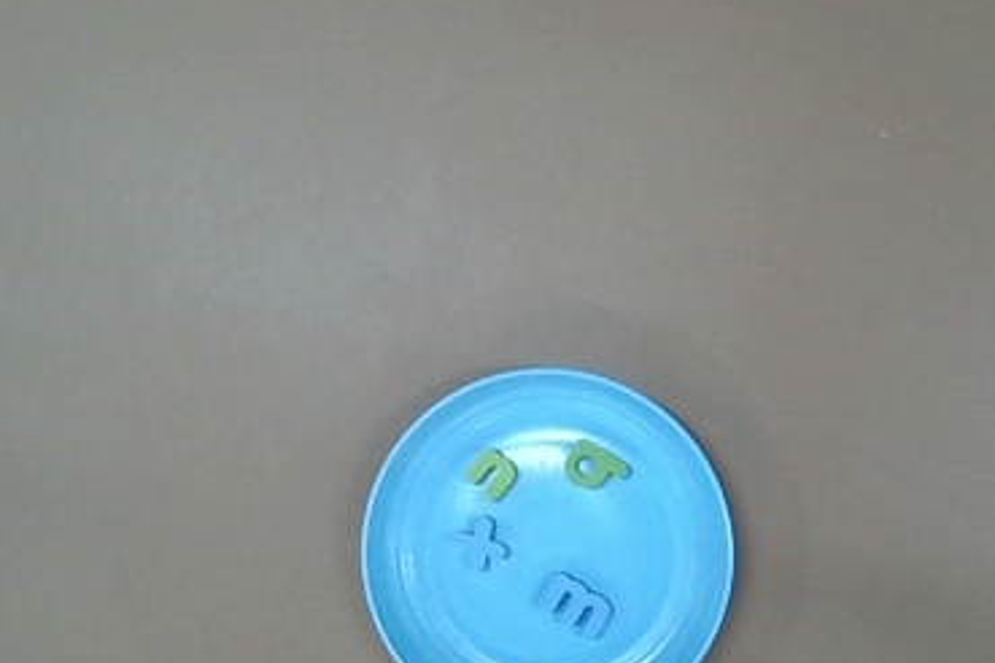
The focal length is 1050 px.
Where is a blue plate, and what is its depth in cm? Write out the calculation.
Position in the image: (546, 518)
Edge pixels: (362, 553), (732, 553)
Apparent size = 732 - 362 = 370 px
True size: about 19.9 cm
Depth = focal length * true size / apparent size = 1050 * 19.9 / 370 = 56.5 cm
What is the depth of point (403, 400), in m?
0.59
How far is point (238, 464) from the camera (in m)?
0.59
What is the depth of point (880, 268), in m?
0.57
